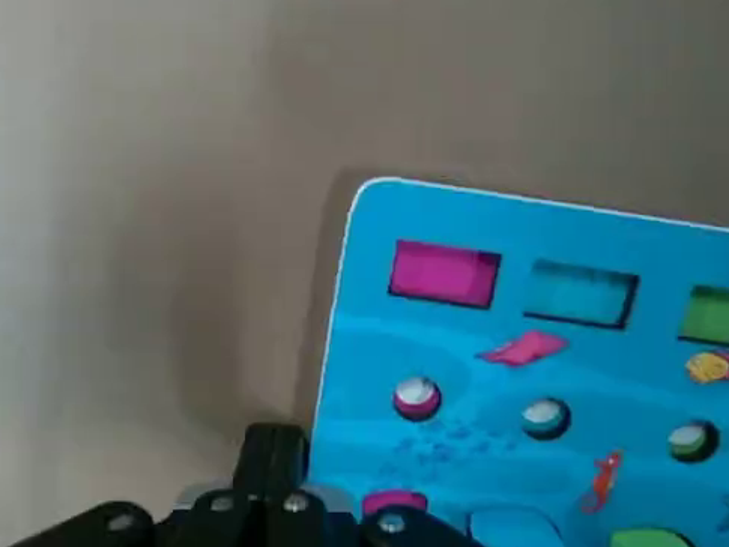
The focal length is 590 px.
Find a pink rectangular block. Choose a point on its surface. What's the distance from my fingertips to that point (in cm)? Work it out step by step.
Where the fingertips would meet: pixel (276, 457), depth ≈ 15.6 cm
Pink rectangular block: pixel (441, 274), depth ≈ 14.0 cm
Forward = object depth − fingertip depth = 14.0 − 15.6 = -1.6 cm
Right of the fingertips ≈ 4.0 cm
Down from the fingertips ≈ -4.9 cm
Distance = √(forward² + right² + down²) = √((-1.6)² + 4.0² + (-4.9)²) = 6.5 cm
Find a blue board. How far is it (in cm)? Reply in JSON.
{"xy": [627, 380], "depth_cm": 14.4}
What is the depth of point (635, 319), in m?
0.14
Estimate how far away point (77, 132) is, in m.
0.14
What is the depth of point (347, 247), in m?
0.14
